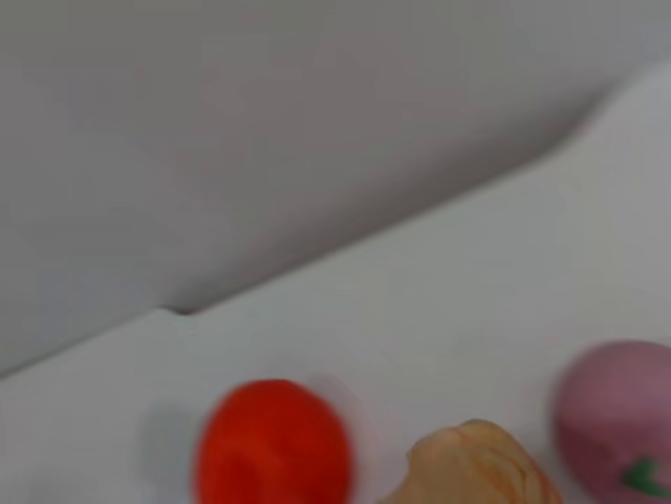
Which has the larger distance to the camera, the spot at pixel (239,345) or the spot at pixel (592,351)?
Answer:
That's the spot at pixel (239,345).
What depth would a depth sensor at the camera report for the spot at pixel (157,439)? Report lengths in millimeters. Roughly is fine.
Answer:
Looks like 497 millimeters.
Of the spot at pixel (345,385) and the spot at pixel (70,450), which lies nearer to the camera?
Answer:
That's the spot at pixel (345,385).
Range to the spot at pixel (279,330)? Report lengths in millimeters. Roughly is fine.
Answer:
Approximately 458 millimeters.
depth of the spot at pixel (134,454)
Report lengths in millimeters. Roughly is fine.
Answer:
I'd say 510 millimeters.
